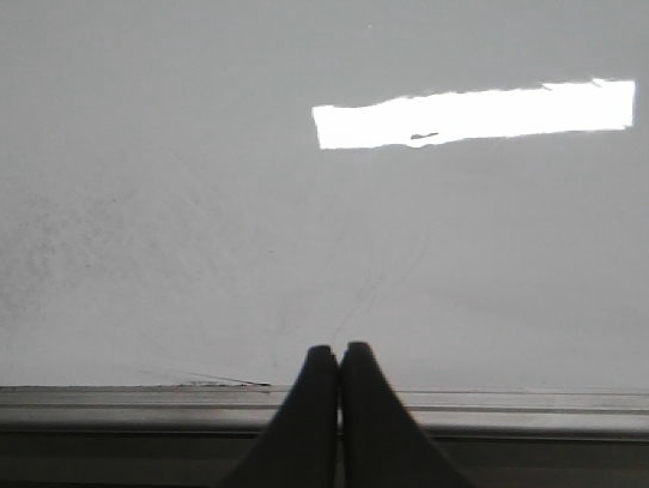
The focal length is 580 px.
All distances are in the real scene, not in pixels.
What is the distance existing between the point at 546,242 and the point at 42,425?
269 millimetres

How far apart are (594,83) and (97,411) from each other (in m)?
0.304

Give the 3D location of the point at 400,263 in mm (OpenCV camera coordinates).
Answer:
(39, 10, 296)

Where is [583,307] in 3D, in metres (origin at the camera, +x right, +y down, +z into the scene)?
(0.120, 0.029, 0.272)

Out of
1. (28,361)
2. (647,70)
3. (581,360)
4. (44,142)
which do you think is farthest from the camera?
(44,142)

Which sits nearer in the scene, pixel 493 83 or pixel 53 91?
pixel 493 83

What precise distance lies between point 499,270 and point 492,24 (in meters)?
0.139

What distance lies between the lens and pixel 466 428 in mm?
264

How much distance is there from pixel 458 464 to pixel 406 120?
17.8 centimetres

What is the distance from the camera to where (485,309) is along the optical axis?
0.922 ft

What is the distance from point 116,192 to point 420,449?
302 millimetres

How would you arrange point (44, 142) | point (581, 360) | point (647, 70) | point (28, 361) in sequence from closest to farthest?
1. point (581, 360)
2. point (647, 70)
3. point (28, 361)
4. point (44, 142)

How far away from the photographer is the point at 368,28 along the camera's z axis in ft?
1.104

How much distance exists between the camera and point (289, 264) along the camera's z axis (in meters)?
0.308

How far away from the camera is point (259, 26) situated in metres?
0.352

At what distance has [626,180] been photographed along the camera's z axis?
28.3cm

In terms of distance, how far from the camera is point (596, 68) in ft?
0.990

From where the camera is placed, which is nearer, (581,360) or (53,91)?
(581,360)

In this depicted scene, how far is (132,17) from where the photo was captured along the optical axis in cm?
37.3

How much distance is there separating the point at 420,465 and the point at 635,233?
246 millimetres

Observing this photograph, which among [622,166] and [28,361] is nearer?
[622,166]

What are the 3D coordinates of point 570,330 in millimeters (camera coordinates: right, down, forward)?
(113, 40, 270)

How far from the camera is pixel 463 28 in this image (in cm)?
32.4
